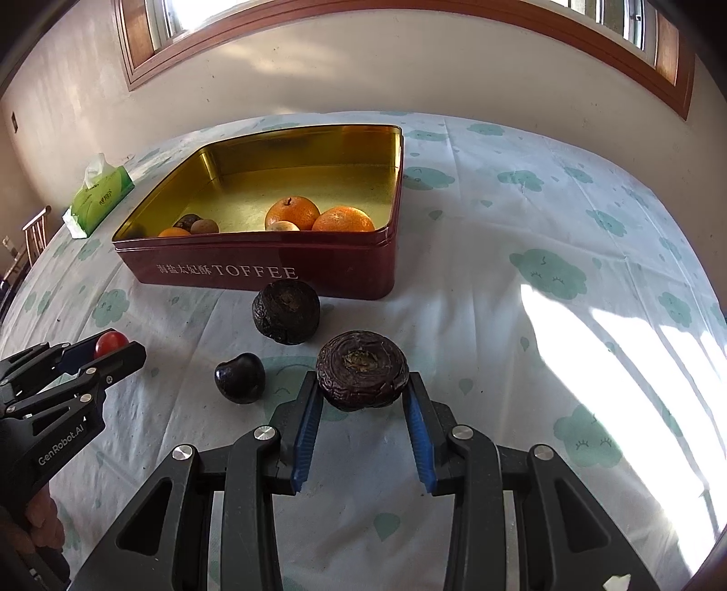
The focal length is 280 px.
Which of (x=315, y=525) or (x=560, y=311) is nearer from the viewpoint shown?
(x=315, y=525)

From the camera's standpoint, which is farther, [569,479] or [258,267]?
[258,267]

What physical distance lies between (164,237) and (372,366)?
158mm

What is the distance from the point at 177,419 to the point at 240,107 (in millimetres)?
727

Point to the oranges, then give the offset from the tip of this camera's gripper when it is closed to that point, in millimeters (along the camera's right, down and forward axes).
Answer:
(293, 212), offset (-47, -102, 50)

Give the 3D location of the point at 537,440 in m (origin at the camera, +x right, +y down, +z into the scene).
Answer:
(0.092, 0.069, 0.114)

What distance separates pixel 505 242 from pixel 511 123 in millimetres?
462

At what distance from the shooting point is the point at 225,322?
0.168m

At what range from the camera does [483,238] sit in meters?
0.196

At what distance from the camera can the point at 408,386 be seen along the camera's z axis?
0.351ft

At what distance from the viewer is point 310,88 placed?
474 millimetres

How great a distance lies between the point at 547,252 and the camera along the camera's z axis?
0.188 meters

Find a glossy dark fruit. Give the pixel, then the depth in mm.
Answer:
(240, 378), 125 mm

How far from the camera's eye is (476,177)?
25.3 cm

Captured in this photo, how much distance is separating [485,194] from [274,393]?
245 millimetres

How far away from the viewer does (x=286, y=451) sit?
7.0cm

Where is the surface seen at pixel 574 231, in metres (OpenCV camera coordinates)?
(0.205, -0.074, 0.205)

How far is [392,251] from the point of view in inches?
5.93

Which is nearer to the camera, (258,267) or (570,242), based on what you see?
(258,267)
